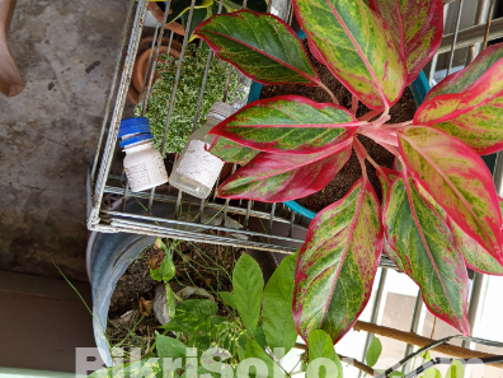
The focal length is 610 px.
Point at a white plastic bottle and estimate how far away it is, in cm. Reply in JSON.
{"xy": [200, 159], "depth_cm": 67.5}
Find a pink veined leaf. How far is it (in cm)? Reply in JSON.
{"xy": [343, 27], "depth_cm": 47.9}
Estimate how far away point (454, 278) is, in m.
0.537
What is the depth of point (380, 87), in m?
0.499
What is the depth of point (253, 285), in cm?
60.9
